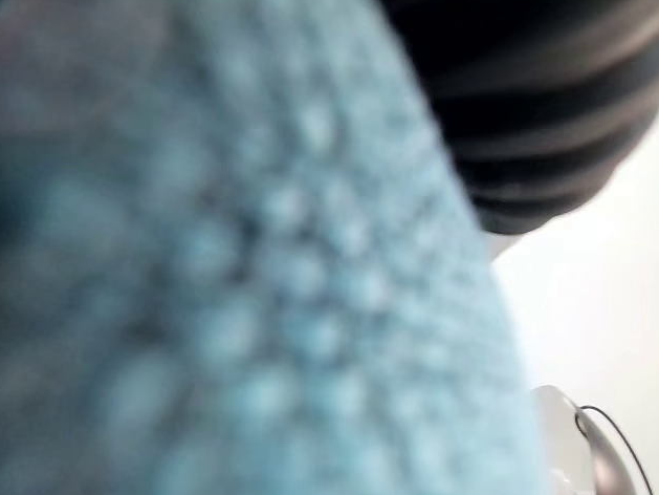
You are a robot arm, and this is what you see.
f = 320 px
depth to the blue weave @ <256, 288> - 3.5 centimeters
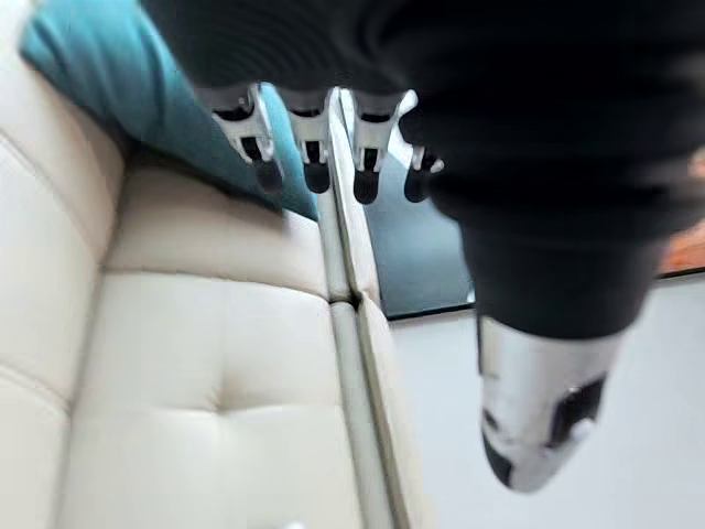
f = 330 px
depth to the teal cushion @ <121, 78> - 46.4 centimeters
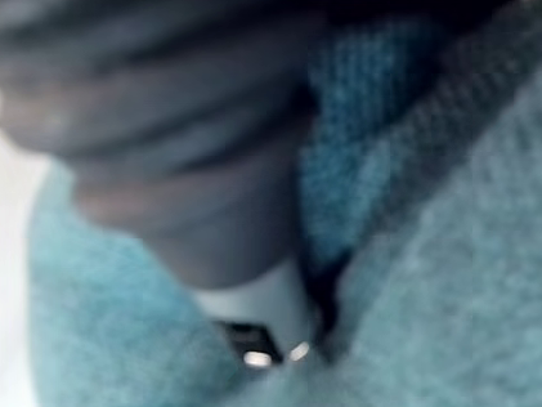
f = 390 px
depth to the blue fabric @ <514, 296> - 5.2 centimeters
